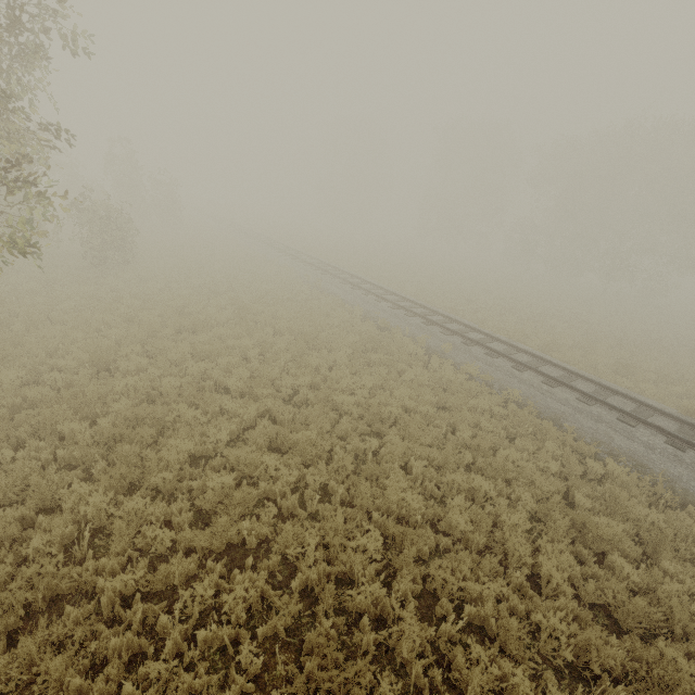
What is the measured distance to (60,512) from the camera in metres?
5.70

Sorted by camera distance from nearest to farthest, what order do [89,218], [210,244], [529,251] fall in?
[89,218] < [210,244] < [529,251]

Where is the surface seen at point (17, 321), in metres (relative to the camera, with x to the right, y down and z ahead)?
(-10.99, -0.85, 11.59)

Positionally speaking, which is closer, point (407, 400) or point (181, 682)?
point (181, 682)

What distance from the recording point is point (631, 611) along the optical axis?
5.49m

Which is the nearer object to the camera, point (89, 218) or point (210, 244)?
point (89, 218)

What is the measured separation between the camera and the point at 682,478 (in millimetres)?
8805

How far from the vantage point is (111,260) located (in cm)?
1842

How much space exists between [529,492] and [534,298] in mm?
25594

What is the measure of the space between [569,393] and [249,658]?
39.3 feet

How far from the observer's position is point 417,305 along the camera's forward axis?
19.7 metres

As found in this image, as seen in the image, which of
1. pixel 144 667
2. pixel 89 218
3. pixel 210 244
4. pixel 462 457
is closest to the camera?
pixel 144 667

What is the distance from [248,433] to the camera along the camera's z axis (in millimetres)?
8648

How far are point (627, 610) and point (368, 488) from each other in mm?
4511

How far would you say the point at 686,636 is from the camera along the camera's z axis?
569 centimetres

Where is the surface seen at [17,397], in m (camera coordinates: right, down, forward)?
(-7.55, 1.16, 7.96)

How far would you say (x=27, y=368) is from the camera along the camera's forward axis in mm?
9086

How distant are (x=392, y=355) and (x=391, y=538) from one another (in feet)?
26.4

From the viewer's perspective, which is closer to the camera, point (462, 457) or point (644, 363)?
point (462, 457)
